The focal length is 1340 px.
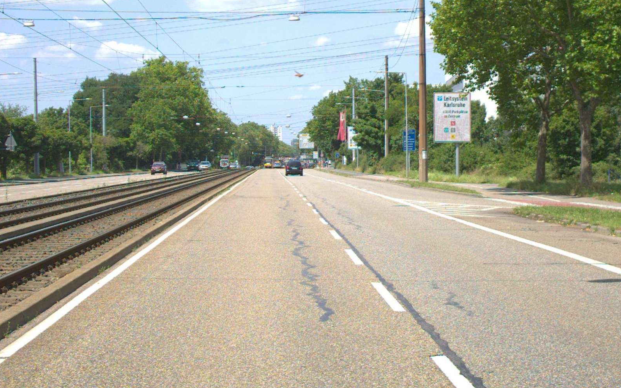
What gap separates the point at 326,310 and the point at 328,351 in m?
2.86

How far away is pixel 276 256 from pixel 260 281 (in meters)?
4.06

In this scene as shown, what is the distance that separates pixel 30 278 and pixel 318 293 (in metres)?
4.18

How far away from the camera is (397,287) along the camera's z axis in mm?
16017

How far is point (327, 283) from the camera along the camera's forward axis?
53.2 feet

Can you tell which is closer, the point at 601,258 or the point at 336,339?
the point at 336,339

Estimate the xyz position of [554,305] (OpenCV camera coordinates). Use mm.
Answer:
(2611, 1183, 14364)

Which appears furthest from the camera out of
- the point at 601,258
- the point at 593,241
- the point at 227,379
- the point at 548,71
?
the point at 548,71

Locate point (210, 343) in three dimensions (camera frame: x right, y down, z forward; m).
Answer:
(-0.82, 1.22, 10.99)

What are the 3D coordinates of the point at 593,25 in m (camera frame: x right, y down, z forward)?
(10.48, -6.19, 49.52)

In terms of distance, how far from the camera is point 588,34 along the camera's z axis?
160ft

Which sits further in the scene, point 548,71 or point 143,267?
point 548,71

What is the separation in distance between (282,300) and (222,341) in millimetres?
3447

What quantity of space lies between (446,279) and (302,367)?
7.73 meters

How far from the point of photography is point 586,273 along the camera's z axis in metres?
18.4

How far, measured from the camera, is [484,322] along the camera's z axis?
12.7 metres

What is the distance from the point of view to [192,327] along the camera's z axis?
12.0 metres

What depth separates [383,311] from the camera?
529 inches

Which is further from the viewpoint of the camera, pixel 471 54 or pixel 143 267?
pixel 471 54

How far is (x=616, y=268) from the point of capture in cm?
1899

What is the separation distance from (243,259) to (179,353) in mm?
9694

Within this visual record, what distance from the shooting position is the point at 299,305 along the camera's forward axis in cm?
1394

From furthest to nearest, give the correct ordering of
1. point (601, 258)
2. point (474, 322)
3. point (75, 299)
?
1. point (601, 258)
2. point (75, 299)
3. point (474, 322)
